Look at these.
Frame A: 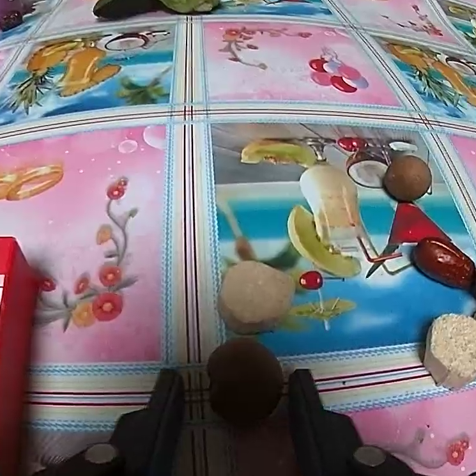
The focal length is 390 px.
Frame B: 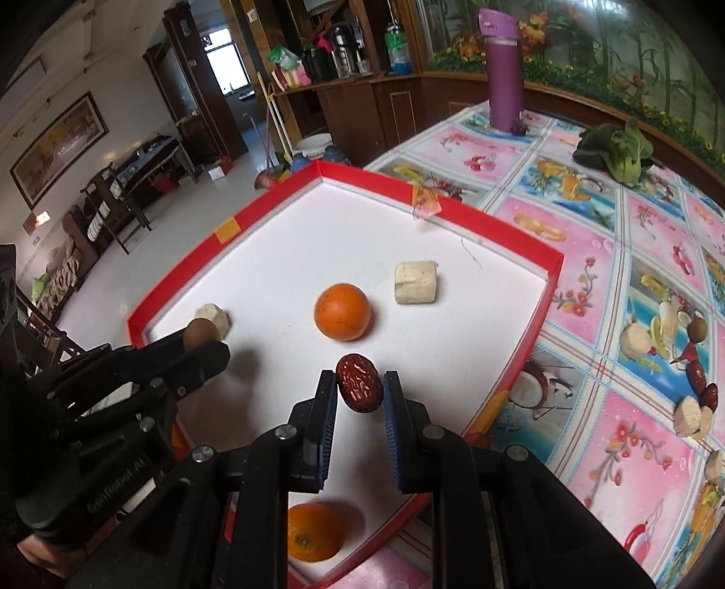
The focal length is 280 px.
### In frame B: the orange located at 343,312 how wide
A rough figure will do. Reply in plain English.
The orange located at 343,312: about 3 centimetres.

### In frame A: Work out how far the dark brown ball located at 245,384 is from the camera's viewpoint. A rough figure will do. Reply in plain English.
Roughly 11 centimetres.

